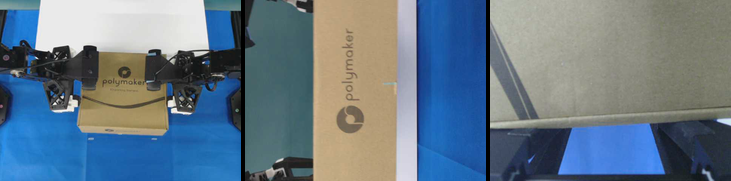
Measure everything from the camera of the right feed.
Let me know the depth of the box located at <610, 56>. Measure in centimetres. approximately 9 centimeters
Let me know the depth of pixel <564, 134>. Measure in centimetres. approximately 14 centimeters
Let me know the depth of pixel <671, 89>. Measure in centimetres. approximately 10 centimeters
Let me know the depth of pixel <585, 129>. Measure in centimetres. approximately 33 centimeters
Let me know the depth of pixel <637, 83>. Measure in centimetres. approximately 10 centimeters
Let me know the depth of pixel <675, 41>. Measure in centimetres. approximately 9 centimeters
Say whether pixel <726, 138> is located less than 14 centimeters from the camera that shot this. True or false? true
